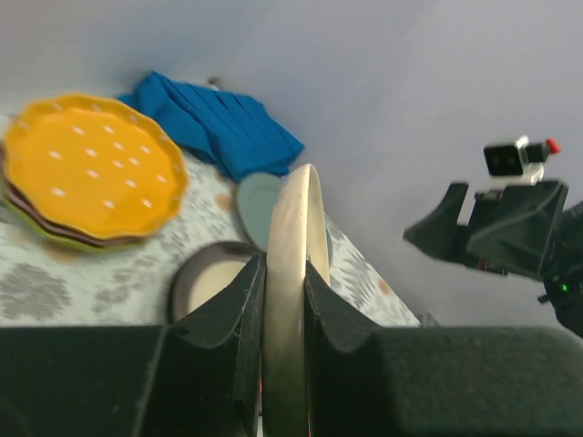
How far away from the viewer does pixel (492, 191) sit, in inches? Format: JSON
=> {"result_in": 16.8}
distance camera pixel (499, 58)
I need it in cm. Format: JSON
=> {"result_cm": 61.5}
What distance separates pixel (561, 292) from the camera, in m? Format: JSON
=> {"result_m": 0.416}
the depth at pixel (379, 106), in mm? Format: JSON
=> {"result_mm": 721}
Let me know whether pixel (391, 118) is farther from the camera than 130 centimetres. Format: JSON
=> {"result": false}
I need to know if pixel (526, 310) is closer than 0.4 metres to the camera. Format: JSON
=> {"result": false}
